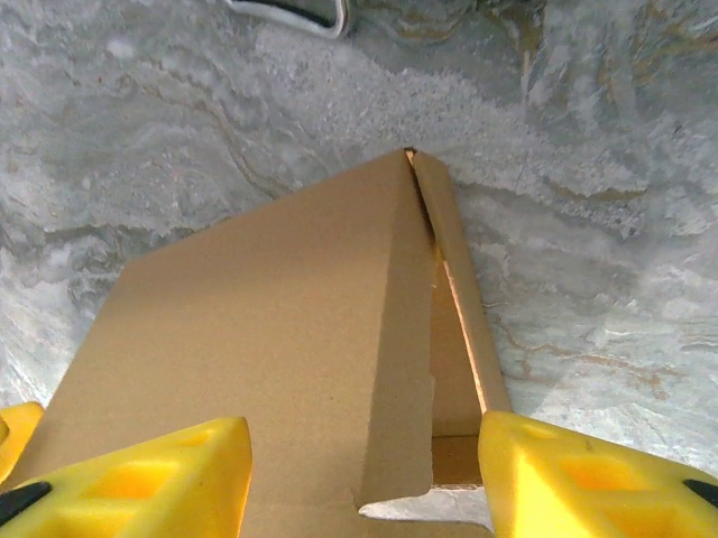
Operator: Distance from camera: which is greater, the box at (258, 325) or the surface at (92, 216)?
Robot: The surface at (92, 216).
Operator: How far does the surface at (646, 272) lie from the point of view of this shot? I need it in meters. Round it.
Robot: 0.18 m.
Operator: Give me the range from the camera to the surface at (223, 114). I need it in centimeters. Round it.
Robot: 29 cm.
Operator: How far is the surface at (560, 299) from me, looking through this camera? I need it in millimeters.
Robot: 199 mm.
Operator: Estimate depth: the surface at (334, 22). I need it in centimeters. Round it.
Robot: 24 cm.
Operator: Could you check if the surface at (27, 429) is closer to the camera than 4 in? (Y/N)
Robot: N.
